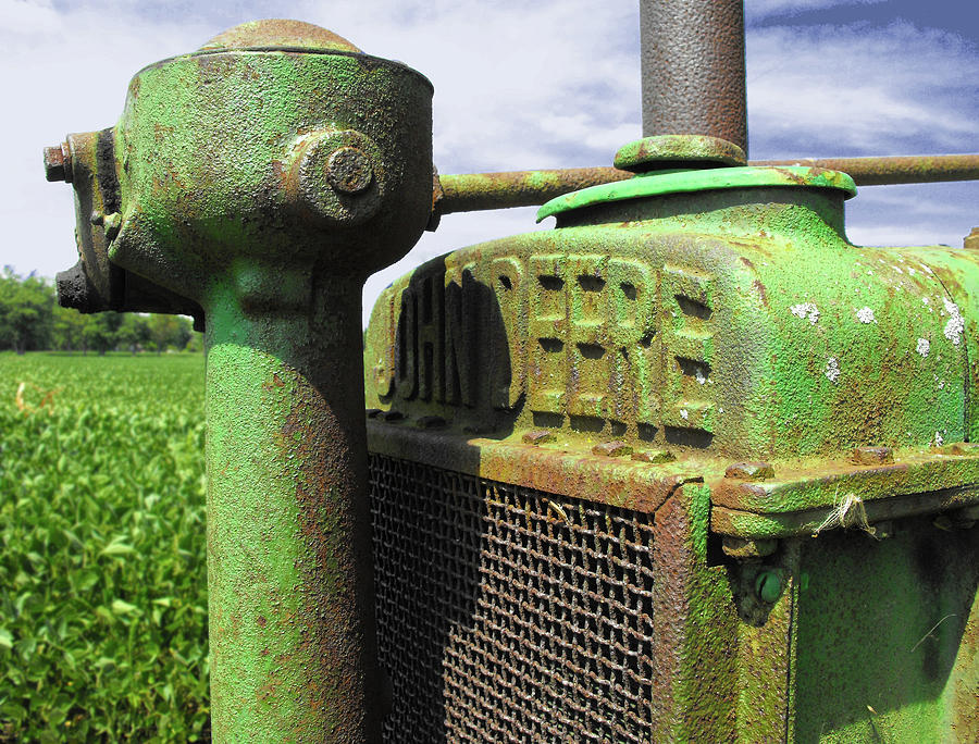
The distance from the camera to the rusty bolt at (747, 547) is 20.1 in.
